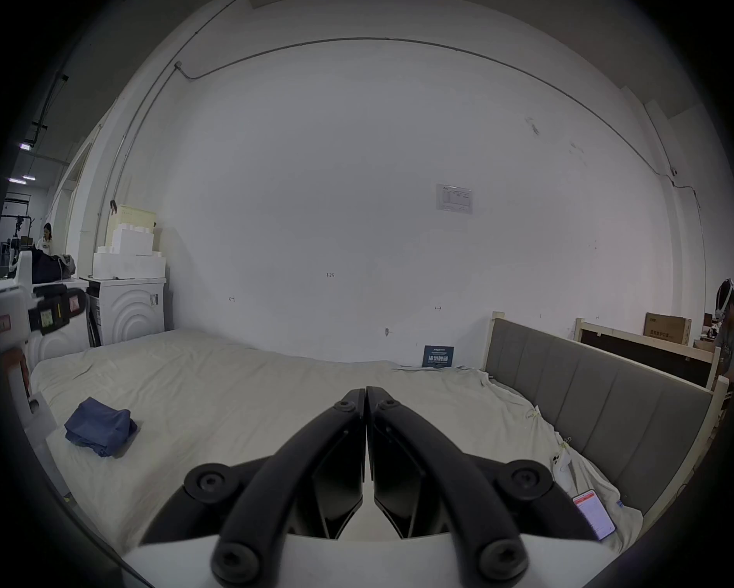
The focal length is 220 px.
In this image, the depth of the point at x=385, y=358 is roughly 120.4 cm.
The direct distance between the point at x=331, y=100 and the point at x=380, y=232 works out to 104.4 cm.
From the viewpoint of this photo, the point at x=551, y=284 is 113.7 cm away.
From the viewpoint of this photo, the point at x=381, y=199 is 116.2 cm away.
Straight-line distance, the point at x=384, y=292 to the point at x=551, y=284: 114.1 cm.
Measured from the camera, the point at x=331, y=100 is 112.2 cm away.
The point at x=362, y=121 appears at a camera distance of 112.9 cm.
